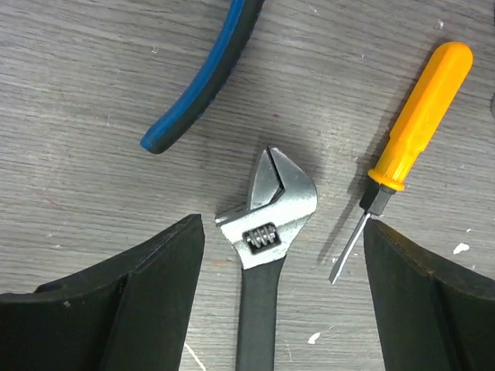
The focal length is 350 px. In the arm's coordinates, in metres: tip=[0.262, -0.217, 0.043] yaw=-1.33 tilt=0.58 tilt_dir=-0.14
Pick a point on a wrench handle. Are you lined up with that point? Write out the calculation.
Wrench handle: pixel (260, 279)
Going straight down, the gripper lands at: (273, 206)
Error right in the picture ≈ -0.006 m
Error up in the picture ≈ -0.044 m
Picture right, in the arm's axes = (cos(yaw), sin(yaw)) = (cos(-1.33), sin(-1.33)) = (0.238, -0.971)
Picture up, in the arm's axes = (-sin(yaw), cos(yaw)) = (0.971, 0.238)
Move = error right × picture right + error up × picture up = -0.006 × (0.238, -0.971) + (-0.044) × (0.971, 0.238) = (-0.044, -0.005) m
New position = tip + move = (0.262, -0.217) + (-0.044, -0.005) = (0.218, -0.222) m
Length of the move = √((-0.044)² + (-0.005)²) = 0.044 m
Lined up (within 0.02 m)? 0.044 ≥ 0.02, so no
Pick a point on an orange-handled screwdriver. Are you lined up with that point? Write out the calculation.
Orange-handled screwdriver: pixel (446, 71)
Going straight down, the gripper lands at: (273, 206)
Error right in the picture ≈ 0.077 m
Error up in the picture ≈ 0.062 m
Picture right, in the arm's axes = (cos(yaw), sin(yaw)) = (cos(-1.33), sin(-1.33)) = (0.238, -0.971)
Picture up, in the arm's axes = (-sin(yaw), cos(yaw)) = (0.971, 0.238)
Move = error right × picture right + error up × picture up = 0.077 × (0.238, -0.971) + 0.062 × (0.971, 0.238) = (0.079, -0.060) m
New position = tip + move = (0.262, -0.217) + (0.079, -0.060) = (0.341, -0.277) m
Length of the move = √(0.079² + (-0.060)²) = 0.099 m
Lined up (within 0.02 m)? 0.099 ≥ 0.02, so no
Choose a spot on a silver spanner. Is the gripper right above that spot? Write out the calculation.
Silver spanner: pixel (260, 228)
Going straight down, the gripper lands at: (273, 206)
Error right in the picture ≈ -0.006 m
Error up in the picture ≈ -0.011 m
Picture right, in the arm's axes = (cos(yaw), sin(yaw)) = (cos(-1.33), sin(-1.33)) = (0.238, -0.971)
Picture up, in the arm's axes = (-sin(yaw), cos(yaw)) = (0.971, 0.238)
Move = error right × picture right + error up × picture up = -0.006 × (0.238, -0.971) + (-0.011) × (0.971, 0.238) = (-0.012, 0.003) m
New position = tip + move = (0.262, -0.217) + (-0.012, 0.003) = (0.250, -0.214) m
Length of the move = √((-0.012)² + 0.003²) = 0.012 m
Lined up (within 0.02 m)? 0.012 < 0.02, so yes
